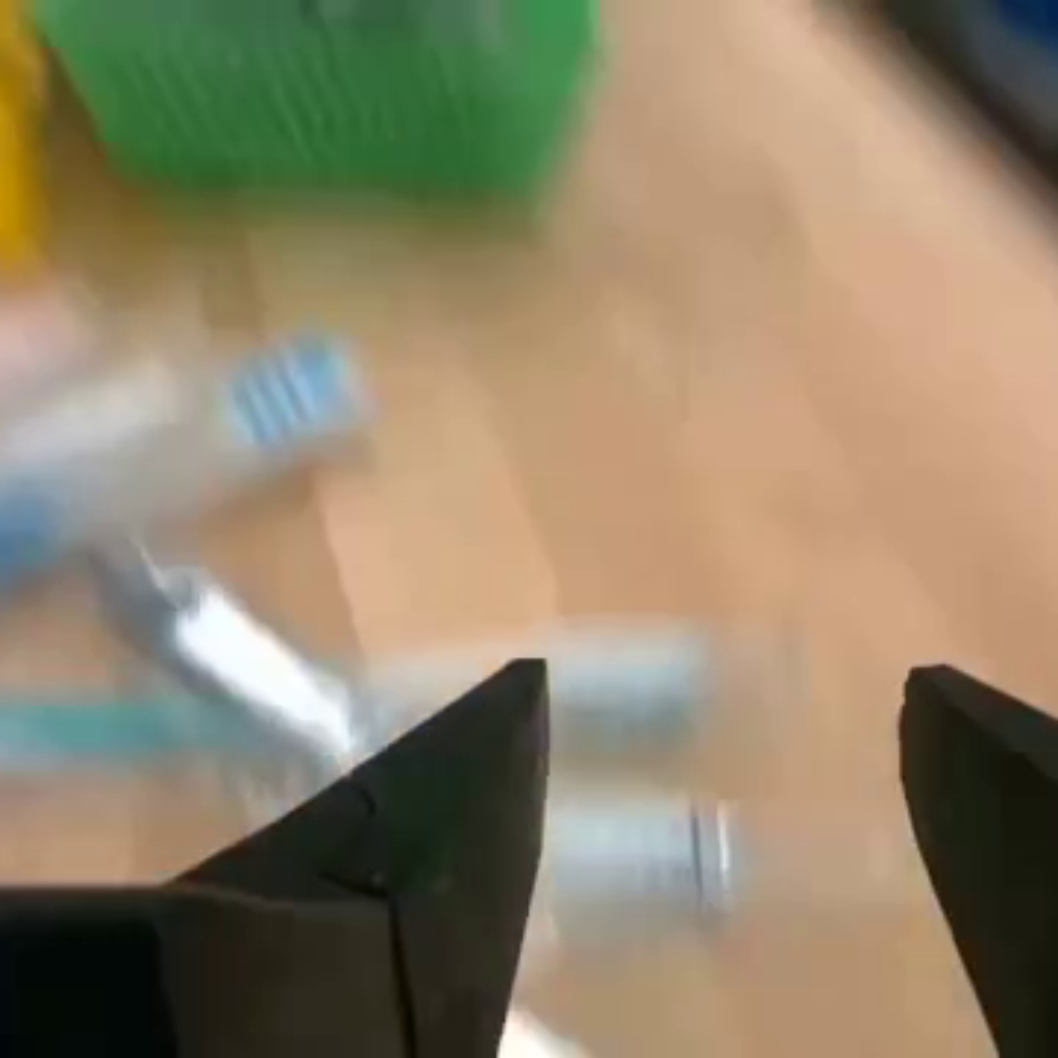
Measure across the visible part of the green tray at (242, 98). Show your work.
Real span ≈ 13.3 cm
Edge pixels: (80, 98), (580, 98)
Apparent span = 580 - 80 = 500 px
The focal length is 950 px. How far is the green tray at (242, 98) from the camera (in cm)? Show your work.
Distance = focal length × real span / apparent span = 950 × 13.3 / 500 = 25.3 cm
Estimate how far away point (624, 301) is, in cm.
30.1
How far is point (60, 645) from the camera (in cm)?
19.4
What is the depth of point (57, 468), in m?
0.22
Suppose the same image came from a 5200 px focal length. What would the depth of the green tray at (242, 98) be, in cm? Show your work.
Distance = focal length × real span / apparent span = 5200 × 13.3 / 500 = 138.3 cm
